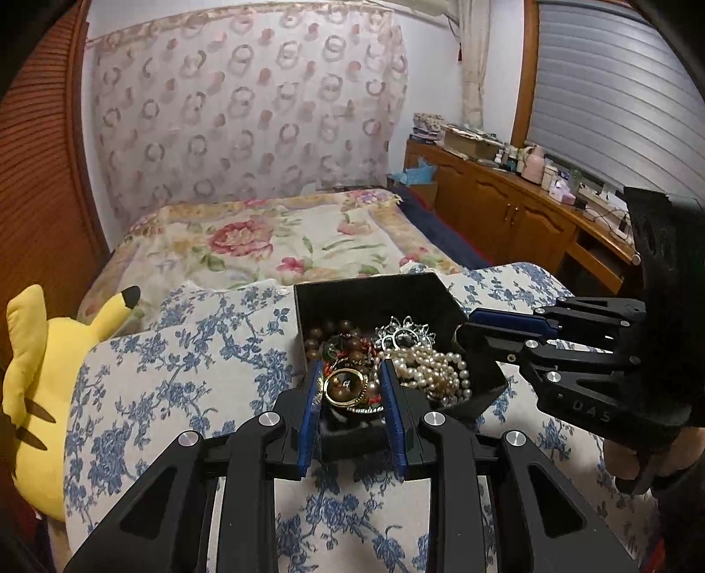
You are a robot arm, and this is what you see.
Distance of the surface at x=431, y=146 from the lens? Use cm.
172.3 centimetres
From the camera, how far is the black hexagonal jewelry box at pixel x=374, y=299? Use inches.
9.5 inches
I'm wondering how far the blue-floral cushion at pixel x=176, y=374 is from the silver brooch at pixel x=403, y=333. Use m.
0.212 metres
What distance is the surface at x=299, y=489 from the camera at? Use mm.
146 millimetres
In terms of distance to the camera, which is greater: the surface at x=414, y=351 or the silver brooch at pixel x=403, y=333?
the silver brooch at pixel x=403, y=333
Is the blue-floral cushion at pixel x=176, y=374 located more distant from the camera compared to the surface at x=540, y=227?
no
